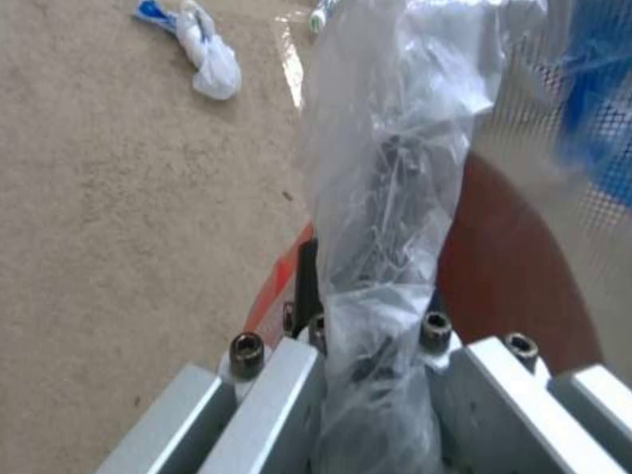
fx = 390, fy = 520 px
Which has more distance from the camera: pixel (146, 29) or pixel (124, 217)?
Farther: pixel (146, 29)
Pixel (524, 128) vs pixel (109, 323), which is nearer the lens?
That's pixel (524, 128).
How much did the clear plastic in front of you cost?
I can't tell its price from the photo.
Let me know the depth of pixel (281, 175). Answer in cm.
The camera is 62.9 centimetres from pixel (281, 175).
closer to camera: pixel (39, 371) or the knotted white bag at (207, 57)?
Pixel (39, 371), by the look of it.
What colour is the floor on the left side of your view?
The floor is a beige-brown colour.
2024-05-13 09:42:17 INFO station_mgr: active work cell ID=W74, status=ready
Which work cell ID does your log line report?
The log line reports work cell ID W74.
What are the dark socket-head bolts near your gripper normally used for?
They are normally used to fasten parts together firmly.
